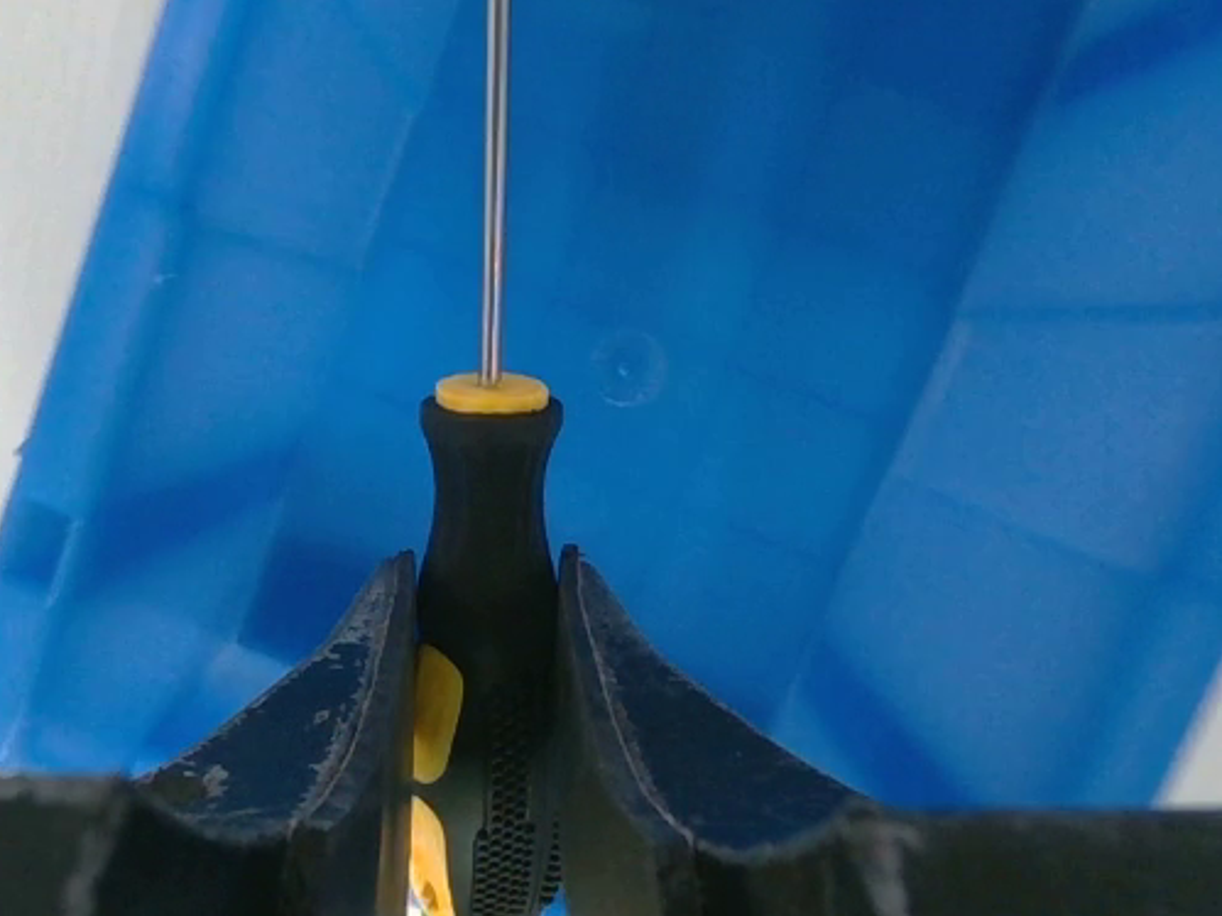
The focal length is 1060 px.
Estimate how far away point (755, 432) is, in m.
0.238
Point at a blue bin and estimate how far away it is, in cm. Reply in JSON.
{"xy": [993, 148], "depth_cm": 22.6}
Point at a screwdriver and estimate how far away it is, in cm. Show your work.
Position in the image: (488, 417)
Edges: (423, 414), (560, 415)
Size in pixels = sqrt((560 - 423)^2 + (415 - 414)^2) = 137 px
Real size ≈ 1.7 cm
Depth = focal length * real size / size in pixels = 1060 * 1.7 / 137 = 13.2 cm
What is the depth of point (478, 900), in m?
0.137
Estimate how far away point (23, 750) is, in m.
0.146
